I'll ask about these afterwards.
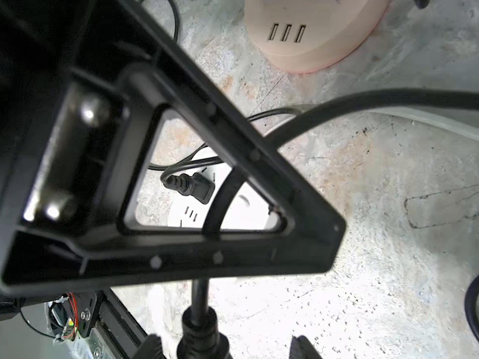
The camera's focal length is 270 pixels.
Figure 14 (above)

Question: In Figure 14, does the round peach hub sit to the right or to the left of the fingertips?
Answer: right

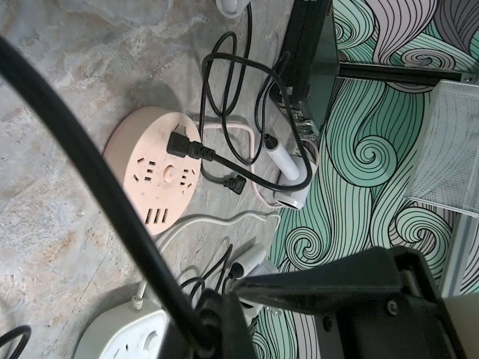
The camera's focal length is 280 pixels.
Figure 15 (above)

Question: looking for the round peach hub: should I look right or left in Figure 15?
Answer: left

